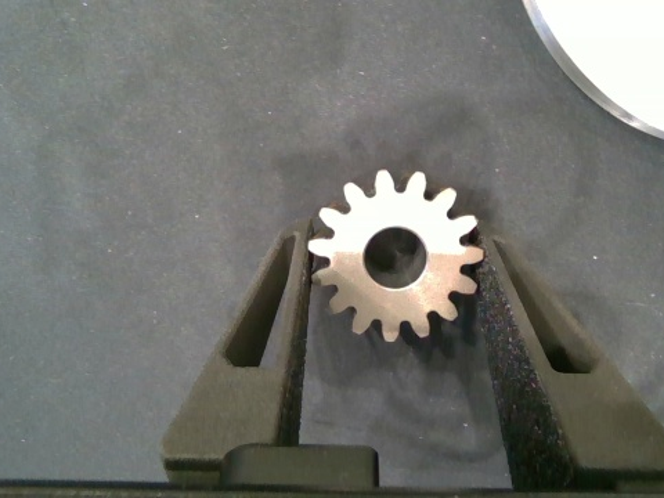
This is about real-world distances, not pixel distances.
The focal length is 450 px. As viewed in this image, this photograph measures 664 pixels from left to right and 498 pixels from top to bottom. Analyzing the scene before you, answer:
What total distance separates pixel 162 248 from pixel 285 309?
0.209ft

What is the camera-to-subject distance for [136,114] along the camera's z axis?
0.129m

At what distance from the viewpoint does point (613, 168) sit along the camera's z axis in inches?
4.96

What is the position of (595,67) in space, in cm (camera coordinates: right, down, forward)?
(7.0, -4.9, 11.6)

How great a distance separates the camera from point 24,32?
0.415 ft

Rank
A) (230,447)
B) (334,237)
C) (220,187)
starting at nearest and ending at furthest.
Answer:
(230,447)
(334,237)
(220,187)

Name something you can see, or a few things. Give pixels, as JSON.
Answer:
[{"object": "spur gear", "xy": [393, 274]}]

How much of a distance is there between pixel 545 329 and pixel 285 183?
0.079 m

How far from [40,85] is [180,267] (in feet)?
0.210

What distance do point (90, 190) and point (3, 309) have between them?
0.048 m

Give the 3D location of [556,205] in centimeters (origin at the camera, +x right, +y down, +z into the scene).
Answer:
(6.6, -1.3, 12.9)

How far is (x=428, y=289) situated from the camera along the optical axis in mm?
108

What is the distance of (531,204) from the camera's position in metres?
0.129

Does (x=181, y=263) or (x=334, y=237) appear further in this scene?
(x=181, y=263)

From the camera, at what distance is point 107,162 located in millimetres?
132

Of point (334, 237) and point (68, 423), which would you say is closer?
point (334, 237)

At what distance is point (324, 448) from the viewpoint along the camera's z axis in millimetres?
62

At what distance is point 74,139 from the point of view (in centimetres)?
13.2
